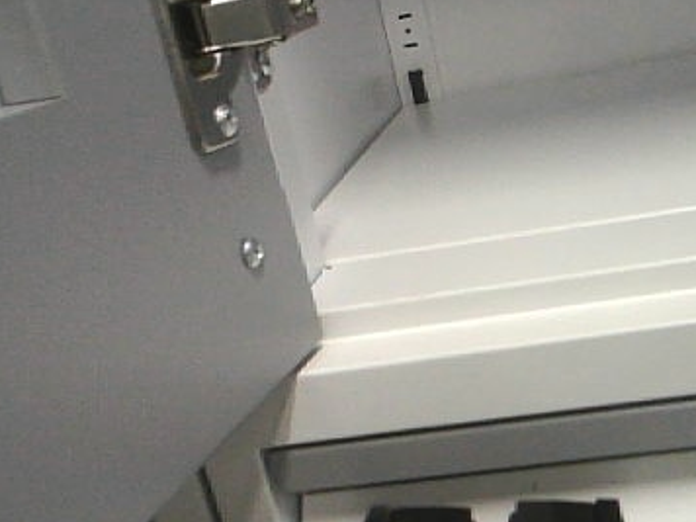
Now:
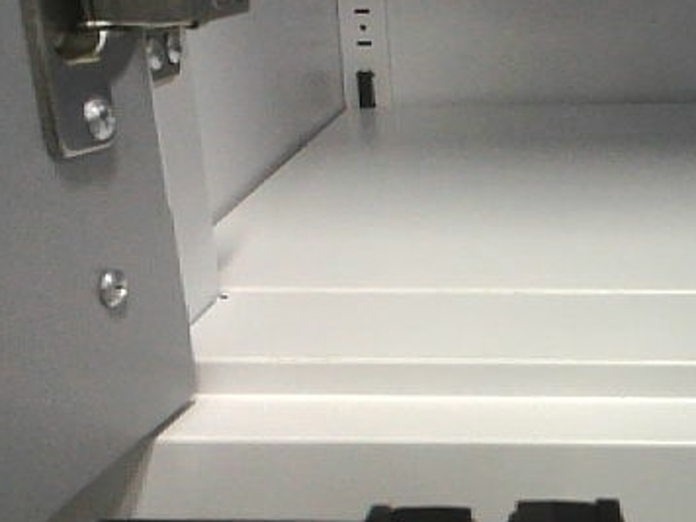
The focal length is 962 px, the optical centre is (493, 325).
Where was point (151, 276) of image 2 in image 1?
[278, 241]
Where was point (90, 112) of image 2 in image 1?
[219, 115]
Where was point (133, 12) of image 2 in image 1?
[238, 35]
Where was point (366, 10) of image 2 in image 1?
[408, 15]
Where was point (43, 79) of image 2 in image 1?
[185, 94]
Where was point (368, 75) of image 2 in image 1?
[418, 73]
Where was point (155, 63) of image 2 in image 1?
[254, 76]
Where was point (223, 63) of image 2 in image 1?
[299, 78]
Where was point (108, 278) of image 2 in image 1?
[247, 245]
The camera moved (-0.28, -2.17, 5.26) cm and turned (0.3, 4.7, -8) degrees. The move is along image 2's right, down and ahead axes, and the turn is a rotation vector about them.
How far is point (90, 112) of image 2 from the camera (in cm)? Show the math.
In image 1: (219, 115)
Lens distortion: small
Corrected for the turn = (219, 115) rotated by (-0.3, -4.7, 8) degrees = (165, 72)
Shift in x = 165 - 90 = 75 px
Pixels from centre = 165 - 493 = -328 px
Depth = (focal length * move right - pixels from centre * move ahead) / shift = (962 * (-0.28) - (-328) * 5.26) / 75 = (-269.36 - (-1725.28)) / 75 = 1455.92 / 75 = 19.4 cm
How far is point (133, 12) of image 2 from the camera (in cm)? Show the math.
In image 1: (238, 35)
Lens distortion: small
Corrected for the turn = (238, 35) rotated by (-0.3, -4.7, 8) degrees = (196, -5)
Shift in x = 196 - 133 = 63 px
Pixels from centre = 196 - 493 = -297 px
Depth = (focal length * move right - pixels from centre * move ahead) / shift = (962 * (-0.28) - (-297) * 5.26) / 63 = (-269.36 - (-1562.22)) / 63 = 1292.86 / 63 = 20.5 cm
